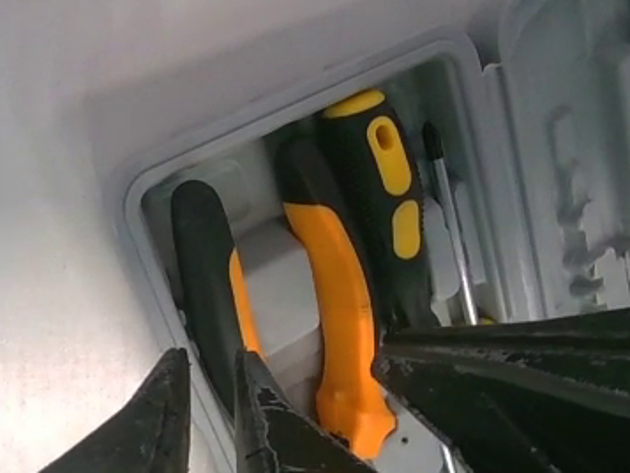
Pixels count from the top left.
From the camera's point of view, is the point at column 154, row 175 more than 30 cm away? Yes or no?
=> no
the point at column 367, row 251 further than 10 cm from cam
Yes or no?
=> yes
Can you tell how far the point at column 184, row 237 is from the camera? Answer in a sentence.
=> The distance between the lens and the point at column 184, row 237 is 16.9 cm.
